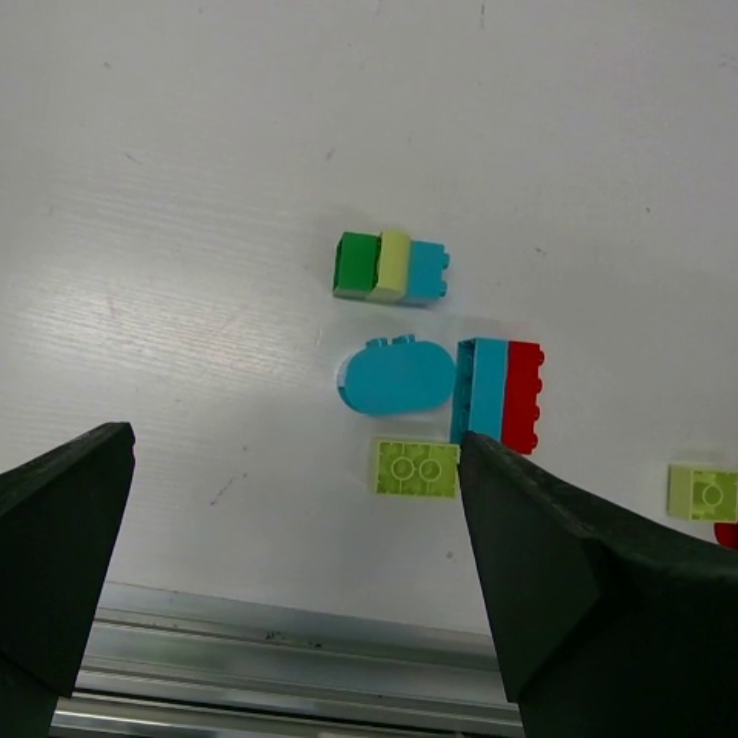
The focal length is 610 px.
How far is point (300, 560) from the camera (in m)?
0.36
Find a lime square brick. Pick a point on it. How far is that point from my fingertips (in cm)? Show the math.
Where the fingertips would meet: pixel (292, 442), depth ≈ 14.9 cm
Lime square brick: pixel (704, 492), depth ≈ 35.7 cm
Ahead = object depth - fingertip depth = 35.7 - 14.9 = 20.8 cm
Right of the fingertips ≈ 23.8 cm
Down from the fingertips ≈ 5.4 cm
Straight-line distance = √(ahead² + right² + down²) = √(20.8² + 23.8² + 5.4²) = 32.1 cm
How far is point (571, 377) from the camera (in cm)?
37.3
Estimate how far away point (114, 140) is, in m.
0.35
